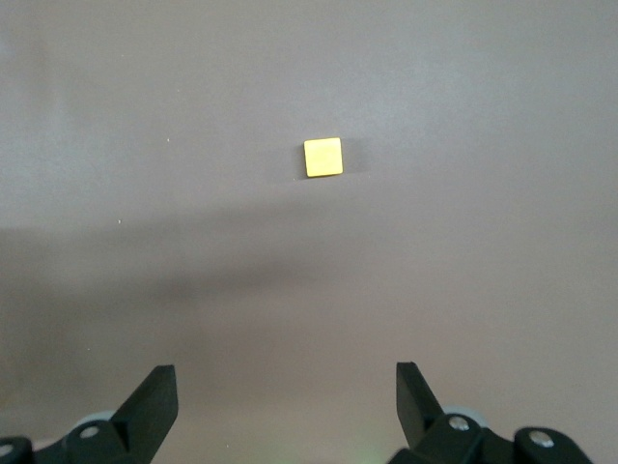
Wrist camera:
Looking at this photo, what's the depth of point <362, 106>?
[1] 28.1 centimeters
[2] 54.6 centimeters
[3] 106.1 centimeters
[2]
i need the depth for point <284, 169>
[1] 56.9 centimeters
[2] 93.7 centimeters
[1]
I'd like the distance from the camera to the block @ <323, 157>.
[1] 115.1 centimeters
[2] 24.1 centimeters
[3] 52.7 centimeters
[3]
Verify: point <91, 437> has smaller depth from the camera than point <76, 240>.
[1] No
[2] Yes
[2]
